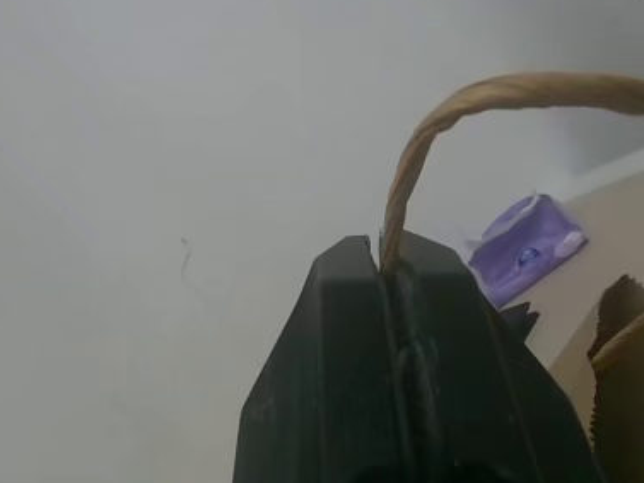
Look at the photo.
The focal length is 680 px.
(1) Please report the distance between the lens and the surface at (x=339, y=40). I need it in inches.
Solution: 34.1 in.
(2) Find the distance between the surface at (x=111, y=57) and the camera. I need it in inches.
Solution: 30.2 in.
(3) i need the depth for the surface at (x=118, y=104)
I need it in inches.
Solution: 29.9 in.
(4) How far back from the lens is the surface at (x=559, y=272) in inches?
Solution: 27.6 in.
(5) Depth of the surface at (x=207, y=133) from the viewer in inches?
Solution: 30.7 in.
